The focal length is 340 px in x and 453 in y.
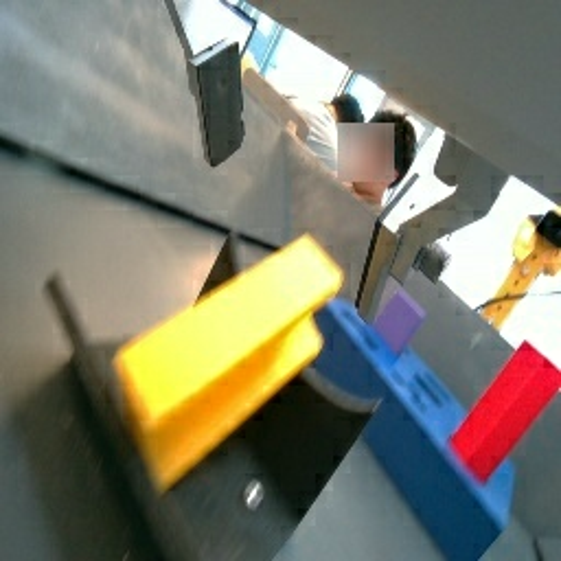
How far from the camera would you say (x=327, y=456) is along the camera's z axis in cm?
18.2

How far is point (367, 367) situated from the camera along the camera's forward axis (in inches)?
13.42

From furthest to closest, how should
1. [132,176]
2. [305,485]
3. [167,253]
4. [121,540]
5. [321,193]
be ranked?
[321,193], [132,176], [167,253], [305,485], [121,540]

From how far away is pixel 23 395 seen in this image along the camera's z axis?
0.476 feet

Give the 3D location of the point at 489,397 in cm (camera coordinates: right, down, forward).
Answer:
(19.4, 7.9, 30.5)

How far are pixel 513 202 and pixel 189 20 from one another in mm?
2656

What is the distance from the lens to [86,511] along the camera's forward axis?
0.131 meters

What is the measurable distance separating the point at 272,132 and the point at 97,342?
1.798ft

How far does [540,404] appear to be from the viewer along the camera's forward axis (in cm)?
28.3

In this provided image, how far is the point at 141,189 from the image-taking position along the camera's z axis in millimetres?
363

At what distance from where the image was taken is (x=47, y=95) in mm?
287

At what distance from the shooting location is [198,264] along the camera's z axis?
0.362m

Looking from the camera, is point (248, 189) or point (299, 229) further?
point (299, 229)

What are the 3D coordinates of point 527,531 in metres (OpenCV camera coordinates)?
(0.348, 0.260, 0.468)

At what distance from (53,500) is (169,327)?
63 mm

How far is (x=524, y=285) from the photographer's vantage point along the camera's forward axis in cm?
57.3

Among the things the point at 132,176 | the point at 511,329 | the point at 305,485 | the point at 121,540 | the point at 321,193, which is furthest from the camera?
the point at 511,329

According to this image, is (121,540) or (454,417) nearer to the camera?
(121,540)

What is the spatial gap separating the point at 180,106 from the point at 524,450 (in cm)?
59.5

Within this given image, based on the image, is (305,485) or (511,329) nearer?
(305,485)

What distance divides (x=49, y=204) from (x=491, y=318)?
24.96 inches

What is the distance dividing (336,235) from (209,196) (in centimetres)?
27.7

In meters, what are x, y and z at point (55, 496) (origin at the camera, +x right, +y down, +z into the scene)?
(-0.082, 0.061, 0.128)
